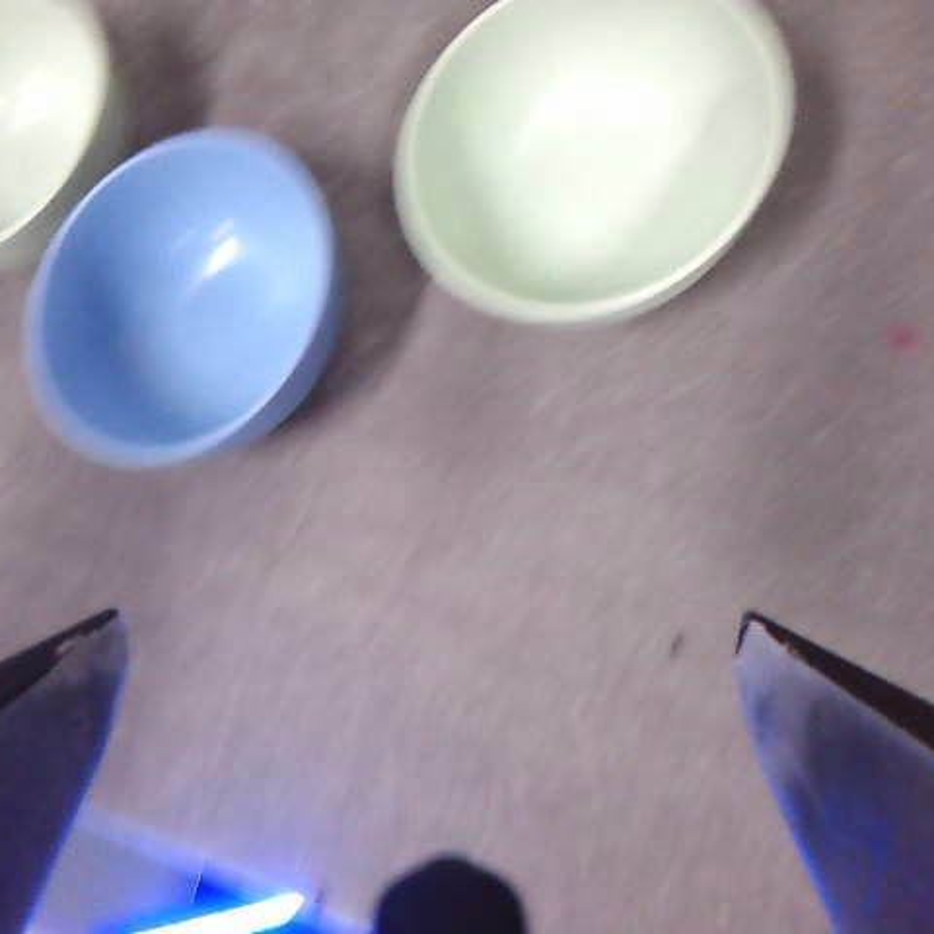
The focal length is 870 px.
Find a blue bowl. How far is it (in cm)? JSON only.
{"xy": [179, 294], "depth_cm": 41.2}
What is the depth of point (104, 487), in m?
0.412
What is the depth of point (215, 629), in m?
0.377
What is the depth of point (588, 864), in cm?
31.1
